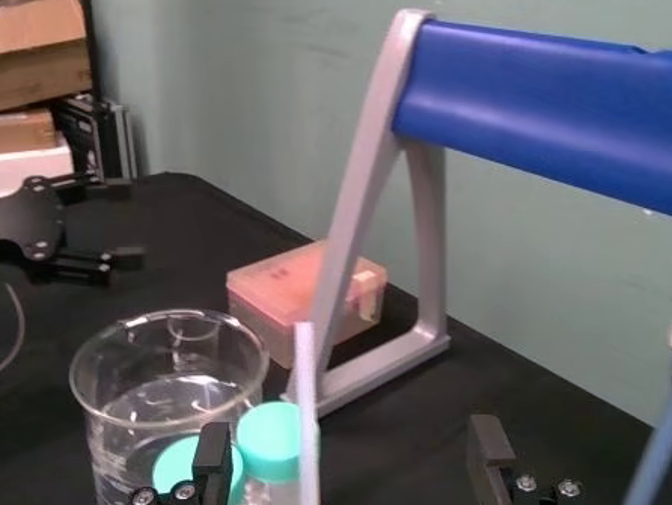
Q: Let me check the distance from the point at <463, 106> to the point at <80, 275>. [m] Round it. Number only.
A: 0.27
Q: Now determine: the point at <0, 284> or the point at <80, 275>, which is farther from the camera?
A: point at <0, 284>
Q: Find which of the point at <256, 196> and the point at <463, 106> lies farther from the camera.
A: point at <256, 196>
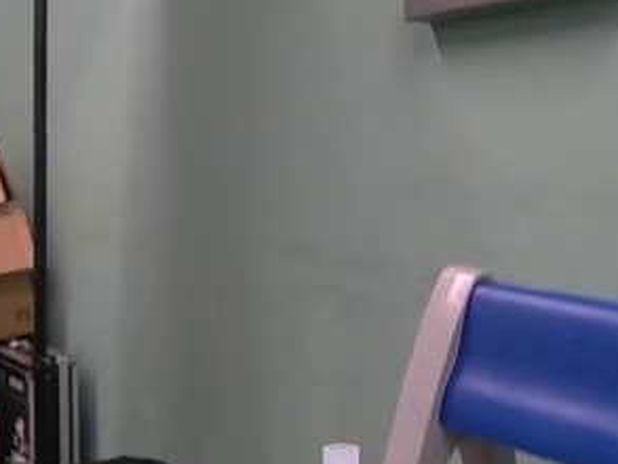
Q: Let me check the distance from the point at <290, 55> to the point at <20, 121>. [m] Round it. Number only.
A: 1.18
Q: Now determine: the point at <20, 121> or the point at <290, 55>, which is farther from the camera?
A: point at <20, 121>
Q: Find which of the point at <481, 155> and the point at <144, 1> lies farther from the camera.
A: point at <144, 1>
